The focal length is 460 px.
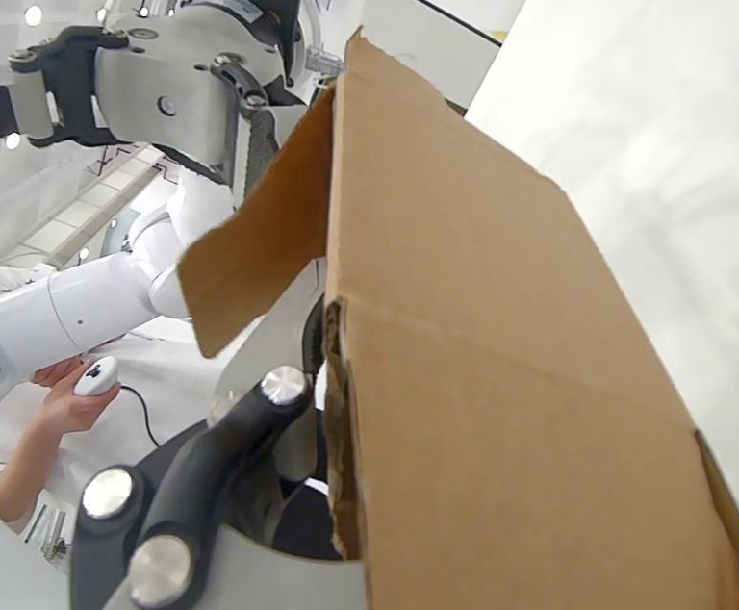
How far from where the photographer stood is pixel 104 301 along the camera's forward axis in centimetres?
48.4

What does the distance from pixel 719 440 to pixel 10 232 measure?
7.070m

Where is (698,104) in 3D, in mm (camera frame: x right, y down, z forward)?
(209, -126, 269)

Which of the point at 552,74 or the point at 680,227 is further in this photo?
the point at 552,74

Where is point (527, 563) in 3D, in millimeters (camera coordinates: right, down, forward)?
(20, 32, 59)

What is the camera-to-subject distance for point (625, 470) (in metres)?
0.075

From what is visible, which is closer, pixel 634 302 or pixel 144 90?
pixel 144 90

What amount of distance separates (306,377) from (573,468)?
4.5 centimetres

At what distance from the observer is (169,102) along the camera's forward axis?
0.168 meters

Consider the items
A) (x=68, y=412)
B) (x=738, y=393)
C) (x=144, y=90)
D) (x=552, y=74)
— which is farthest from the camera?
(x=68, y=412)

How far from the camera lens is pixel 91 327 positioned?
1.611ft

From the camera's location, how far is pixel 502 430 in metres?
0.067

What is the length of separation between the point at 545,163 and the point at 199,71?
13.27 inches

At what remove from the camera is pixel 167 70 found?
6.28 inches

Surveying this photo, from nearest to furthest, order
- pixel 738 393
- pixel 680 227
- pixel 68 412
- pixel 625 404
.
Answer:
1. pixel 625 404
2. pixel 738 393
3. pixel 680 227
4. pixel 68 412

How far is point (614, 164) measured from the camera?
1.070 ft

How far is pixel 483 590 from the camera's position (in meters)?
0.055

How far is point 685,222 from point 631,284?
0.159 feet

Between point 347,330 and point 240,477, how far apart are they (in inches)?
1.27

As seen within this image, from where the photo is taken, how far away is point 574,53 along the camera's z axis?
40.1 cm

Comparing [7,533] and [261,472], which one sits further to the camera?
[7,533]

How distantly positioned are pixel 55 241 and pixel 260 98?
22.288 ft

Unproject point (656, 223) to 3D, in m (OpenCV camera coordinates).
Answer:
(0.181, -0.051, 0.280)
